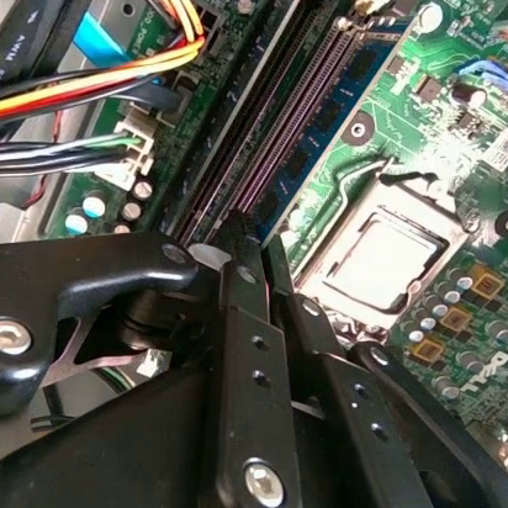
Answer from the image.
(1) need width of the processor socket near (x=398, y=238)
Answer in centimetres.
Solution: Probably around 5.4 centimetres.
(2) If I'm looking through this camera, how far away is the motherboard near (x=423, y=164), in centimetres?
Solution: Maybe 17.5 centimetres.
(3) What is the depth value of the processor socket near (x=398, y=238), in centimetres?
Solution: That's 18.4 centimetres.
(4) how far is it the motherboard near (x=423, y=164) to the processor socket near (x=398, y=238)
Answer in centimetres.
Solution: Straight line: 2.8 centimetres.
